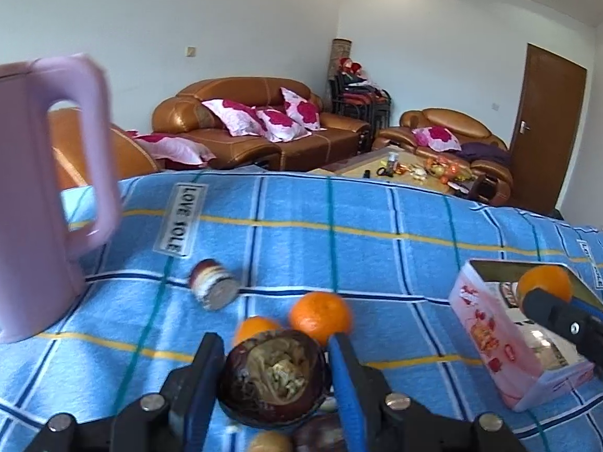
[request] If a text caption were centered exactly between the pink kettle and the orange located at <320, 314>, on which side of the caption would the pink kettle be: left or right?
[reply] left
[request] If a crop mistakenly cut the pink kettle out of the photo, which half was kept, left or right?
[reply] right
